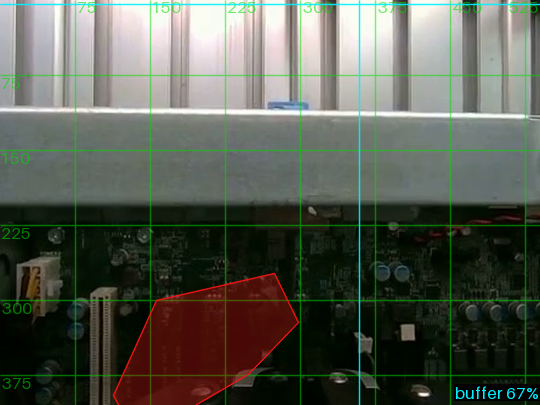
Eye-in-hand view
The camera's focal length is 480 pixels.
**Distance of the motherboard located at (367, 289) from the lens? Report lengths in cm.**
Approximately 23.8 cm.

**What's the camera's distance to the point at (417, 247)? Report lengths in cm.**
Approximately 24.0 cm.

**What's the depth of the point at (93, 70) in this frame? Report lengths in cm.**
Approximately 24.3 cm.

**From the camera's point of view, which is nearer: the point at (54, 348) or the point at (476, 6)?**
The point at (54, 348).

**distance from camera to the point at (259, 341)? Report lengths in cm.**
Approximately 23.4 cm.

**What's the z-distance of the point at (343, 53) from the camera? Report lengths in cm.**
Approximately 25.3 cm.

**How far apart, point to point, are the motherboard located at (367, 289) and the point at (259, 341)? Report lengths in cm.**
Approximately 5.9 cm.

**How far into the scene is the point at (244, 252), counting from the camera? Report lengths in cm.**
Approximately 23.4 cm.

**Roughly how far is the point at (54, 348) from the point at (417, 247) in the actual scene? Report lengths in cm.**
Approximately 18.2 cm.

